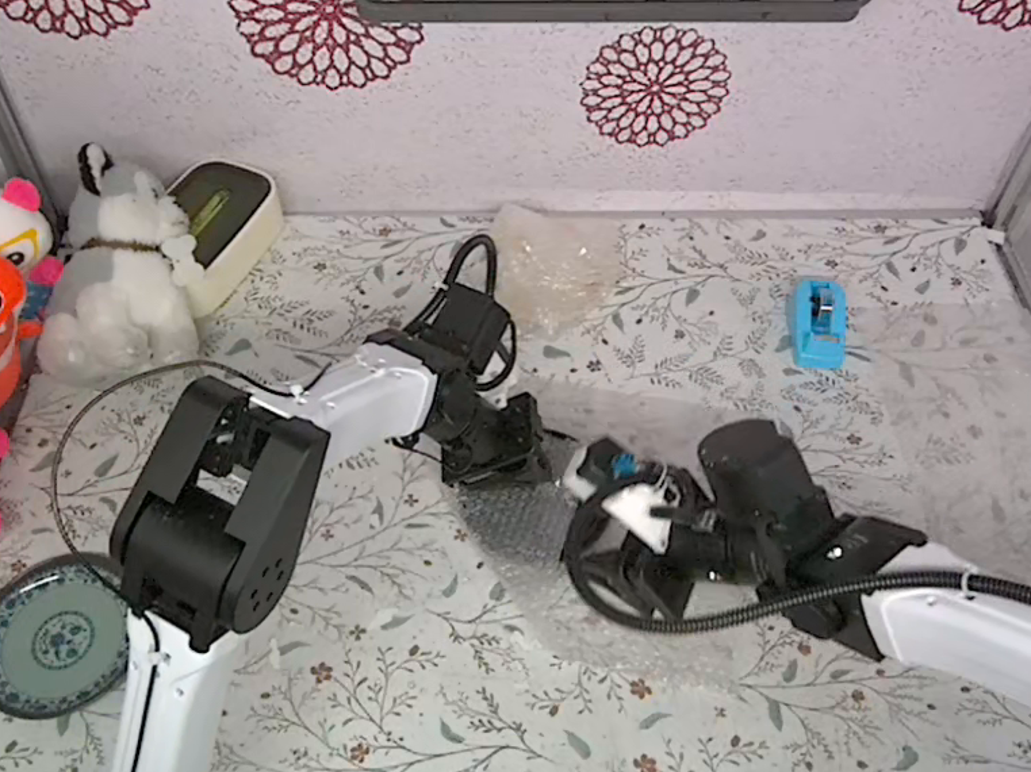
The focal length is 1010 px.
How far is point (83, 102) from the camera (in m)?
1.144
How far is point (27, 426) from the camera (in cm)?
105.3
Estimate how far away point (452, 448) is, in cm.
88.7
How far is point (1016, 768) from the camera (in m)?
0.839
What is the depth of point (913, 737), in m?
0.855
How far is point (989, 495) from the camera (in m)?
1.001
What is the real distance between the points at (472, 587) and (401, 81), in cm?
56.2
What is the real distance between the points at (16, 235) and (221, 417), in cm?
49.9
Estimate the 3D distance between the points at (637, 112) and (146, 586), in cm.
81.1
